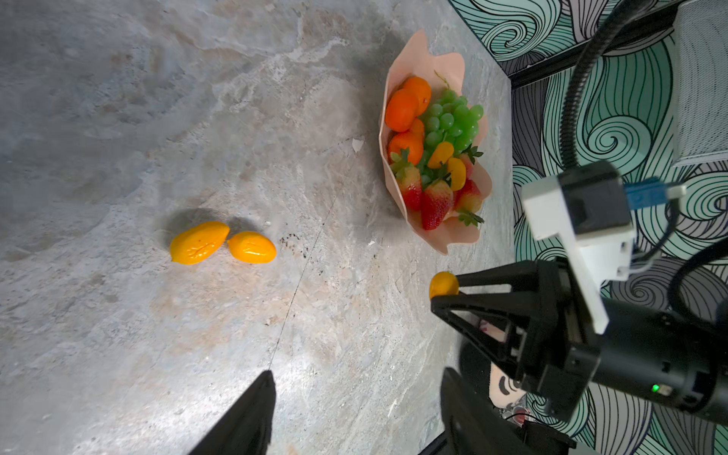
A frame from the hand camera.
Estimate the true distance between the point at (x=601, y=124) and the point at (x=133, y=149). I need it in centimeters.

87.9 cm

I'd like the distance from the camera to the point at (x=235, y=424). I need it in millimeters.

67 mm

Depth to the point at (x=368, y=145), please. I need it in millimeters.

317 mm

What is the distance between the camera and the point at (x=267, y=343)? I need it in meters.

0.226 m

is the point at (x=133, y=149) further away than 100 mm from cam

yes

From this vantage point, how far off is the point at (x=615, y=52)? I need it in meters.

0.598 m

